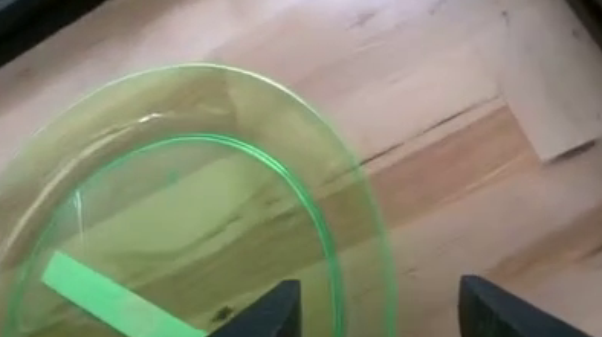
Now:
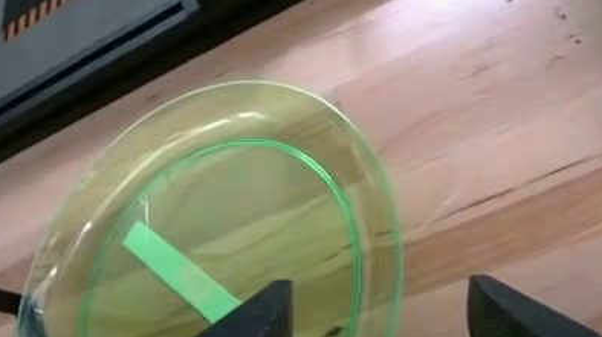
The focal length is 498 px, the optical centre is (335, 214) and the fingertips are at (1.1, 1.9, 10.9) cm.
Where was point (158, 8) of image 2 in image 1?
out of view
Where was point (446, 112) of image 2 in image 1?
[332, 66]
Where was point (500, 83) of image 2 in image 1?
[385, 30]
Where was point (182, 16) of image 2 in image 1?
out of view
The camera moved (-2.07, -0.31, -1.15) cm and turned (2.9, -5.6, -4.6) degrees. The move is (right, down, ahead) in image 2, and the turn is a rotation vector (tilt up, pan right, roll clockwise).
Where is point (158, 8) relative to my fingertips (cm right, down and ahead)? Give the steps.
Same point in image 1: out of view, so can't triangulate
Estimated depth ≈ 22.9 cm
Right of the camera = (x − centre x) × depth / focal length = (158 − 335) × 22.9 / 498 = -8.1 cm
Down from the camera = (y − centre y) × depth / focal length = (8 − 214) × 22.9 / 498 = -9.5 cm
From the fingertips = (right, down, depth) − fingertips = (-8.1, -9.5, 22.9) − (1.1, 1.9, 10.9) = (-9.2, -11.4, 12.0) cm
Between the fingers? no
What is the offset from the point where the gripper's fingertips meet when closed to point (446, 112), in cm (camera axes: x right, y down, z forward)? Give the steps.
Same point in image 1: (332, 66)
Lens distortion: small
Corrected for the turn = (332, 66) rotated by (-2.9, 5.6, 4.6) degrees = (391, 95)
Shift in x = 391 − 446 = -55 px
Pixels from centre = 391 − 335 = 56 px
Depth = (focal length × move right − pixels from centre × move ahead) / shift = (498 × (-2.07) − 56 × (-1.15)) / (-55) = (-1030.86 − (-64.4)) / (-55) = -966.46 / (-55) = 17.6 cm
Right of the camera = (x − centre x) × depth / focal length = (446 − 335) × 17.6 / 498 = 3.9 cm
Down from the camera = (y − centre y) × depth / focal length = (112 − 214) × 17.6 / 498 = -3.6 cm
From the fingertips = (right, down, depth) − fingertips = (3.9, -3.6, 17.6) − (1.1, 1.9, 10.9) = (2.8, -5.5, 6.7) cm
Between the fingers? no
